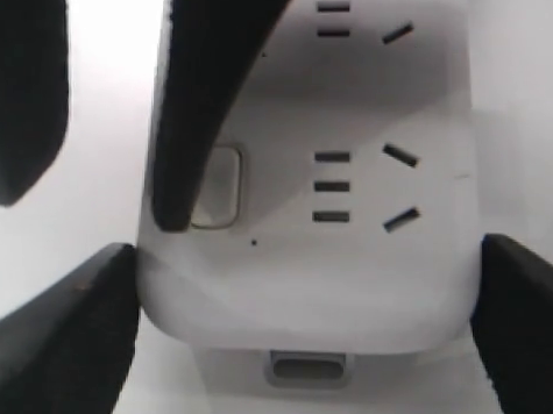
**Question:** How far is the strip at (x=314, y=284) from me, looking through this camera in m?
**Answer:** The strip at (x=314, y=284) sits about 0.111 m away.

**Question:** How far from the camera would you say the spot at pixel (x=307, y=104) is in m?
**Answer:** Around 0.118 m.

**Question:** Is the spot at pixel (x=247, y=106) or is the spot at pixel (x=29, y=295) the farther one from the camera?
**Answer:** The spot at pixel (x=29, y=295) is deeper.

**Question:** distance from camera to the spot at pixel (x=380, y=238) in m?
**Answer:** About 0.111 m.

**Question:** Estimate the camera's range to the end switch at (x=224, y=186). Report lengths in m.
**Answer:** About 0.117 m from the camera.

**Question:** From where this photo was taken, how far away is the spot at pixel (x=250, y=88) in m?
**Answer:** I'd estimate 0.121 m.

